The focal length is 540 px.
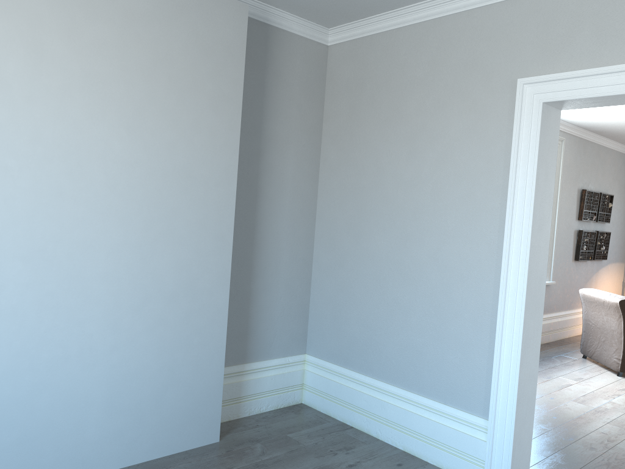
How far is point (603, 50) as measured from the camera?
2.58m

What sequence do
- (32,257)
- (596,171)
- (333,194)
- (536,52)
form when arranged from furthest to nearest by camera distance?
(596,171)
(333,194)
(536,52)
(32,257)

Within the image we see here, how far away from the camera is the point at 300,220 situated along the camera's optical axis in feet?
12.9

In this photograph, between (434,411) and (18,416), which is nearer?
(18,416)

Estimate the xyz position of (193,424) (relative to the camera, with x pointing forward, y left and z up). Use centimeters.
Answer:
(313, 69, -112)

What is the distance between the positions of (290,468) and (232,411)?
2.46 ft

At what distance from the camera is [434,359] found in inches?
127

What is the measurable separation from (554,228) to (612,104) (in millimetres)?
4324

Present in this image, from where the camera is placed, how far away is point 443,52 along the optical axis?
3.25 metres

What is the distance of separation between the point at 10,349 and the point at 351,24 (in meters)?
2.85

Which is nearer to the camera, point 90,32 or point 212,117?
point 90,32

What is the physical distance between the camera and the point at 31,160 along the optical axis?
2455 millimetres

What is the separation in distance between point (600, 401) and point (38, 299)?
4.39m

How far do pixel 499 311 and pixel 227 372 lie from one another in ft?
5.83

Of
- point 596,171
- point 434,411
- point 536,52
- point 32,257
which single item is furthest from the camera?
point 596,171

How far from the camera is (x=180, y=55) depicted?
2907mm

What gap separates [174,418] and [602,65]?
2.88 meters

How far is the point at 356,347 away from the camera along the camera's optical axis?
12.1ft

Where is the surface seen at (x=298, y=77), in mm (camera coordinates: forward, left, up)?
(3828, 97, 1087)

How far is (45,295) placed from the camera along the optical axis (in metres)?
2.54

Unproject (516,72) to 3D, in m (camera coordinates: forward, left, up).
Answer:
(2.91, -1.09, 0.85)

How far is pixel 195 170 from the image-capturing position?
9.90 feet
